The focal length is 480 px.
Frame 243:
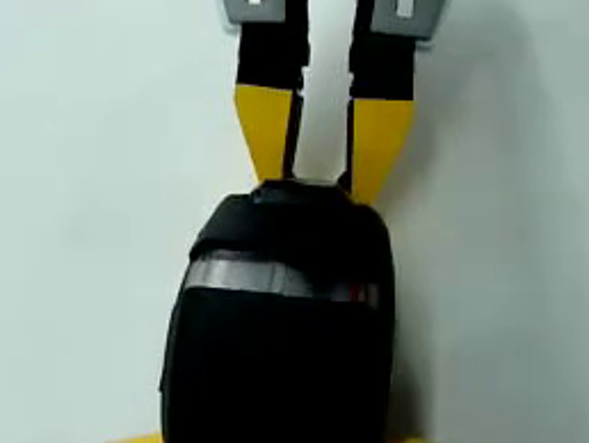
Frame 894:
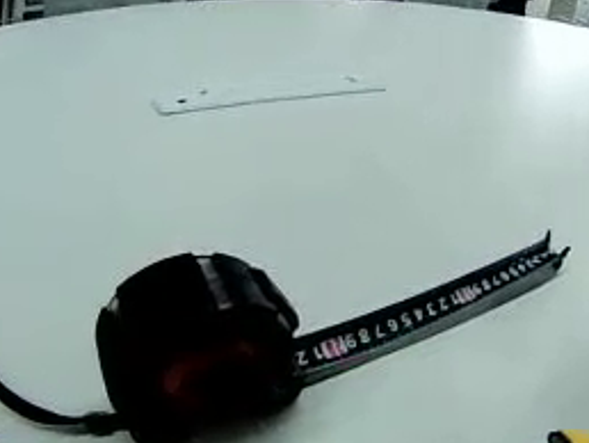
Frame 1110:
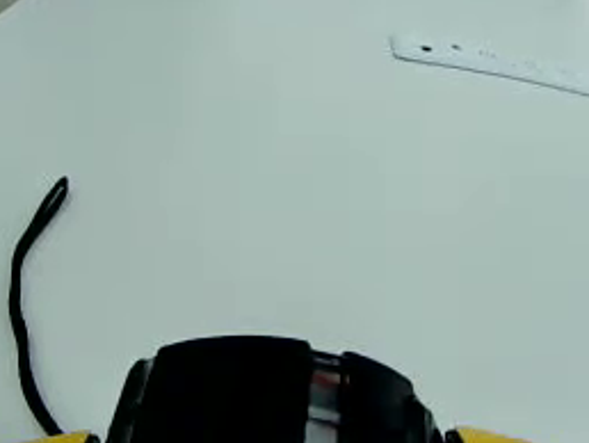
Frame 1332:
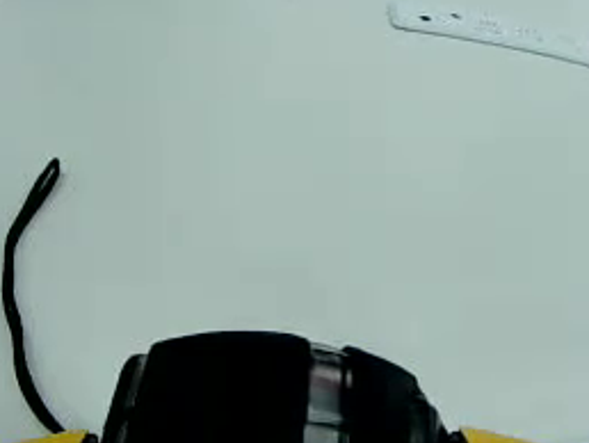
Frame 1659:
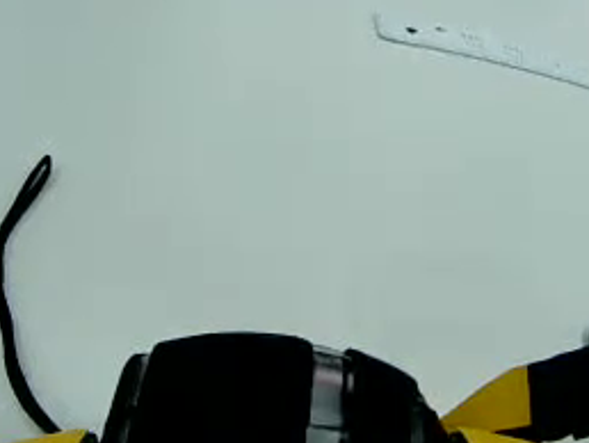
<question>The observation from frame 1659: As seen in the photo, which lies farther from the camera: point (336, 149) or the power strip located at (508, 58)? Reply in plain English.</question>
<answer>The power strip located at (508, 58) is deeper.</answer>
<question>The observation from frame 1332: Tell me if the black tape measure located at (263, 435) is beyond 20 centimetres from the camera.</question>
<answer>No.</answer>
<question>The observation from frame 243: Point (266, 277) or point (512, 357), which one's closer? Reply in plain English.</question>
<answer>Point (266, 277), I think.</answer>
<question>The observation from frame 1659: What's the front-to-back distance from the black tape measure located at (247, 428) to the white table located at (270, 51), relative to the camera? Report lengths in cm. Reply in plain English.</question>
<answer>Estimated 25.3 centimetres.</answer>
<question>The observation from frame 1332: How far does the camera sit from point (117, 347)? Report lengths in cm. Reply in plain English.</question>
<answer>Maybe 17.5 centimetres.</answer>
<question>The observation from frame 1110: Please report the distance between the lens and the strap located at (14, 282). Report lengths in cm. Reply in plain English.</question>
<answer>About 19.2 centimetres.</answer>
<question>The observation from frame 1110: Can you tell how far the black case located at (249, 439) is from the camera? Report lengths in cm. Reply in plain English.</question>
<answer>It's roughly 8.2 centimetres from the lens.</answer>
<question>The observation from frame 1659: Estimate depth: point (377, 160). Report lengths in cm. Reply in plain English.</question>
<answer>It's 26.5 centimetres away.</answer>
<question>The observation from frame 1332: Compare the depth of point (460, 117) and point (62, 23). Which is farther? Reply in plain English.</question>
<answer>Point (62, 23) sits farther back.</answer>
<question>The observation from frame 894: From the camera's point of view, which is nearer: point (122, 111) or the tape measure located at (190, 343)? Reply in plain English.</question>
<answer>The tape measure located at (190, 343), it seems.</answer>
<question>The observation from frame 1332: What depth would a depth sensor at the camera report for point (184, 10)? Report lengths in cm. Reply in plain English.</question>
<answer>That's 36.9 centimetres.</answer>
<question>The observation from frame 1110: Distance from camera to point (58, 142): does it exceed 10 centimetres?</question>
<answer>Yes.</answer>
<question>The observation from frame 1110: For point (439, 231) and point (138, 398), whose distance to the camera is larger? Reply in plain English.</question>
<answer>It's point (439, 231).</answer>
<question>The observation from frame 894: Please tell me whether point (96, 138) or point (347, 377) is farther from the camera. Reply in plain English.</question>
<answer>Point (96, 138).</answer>
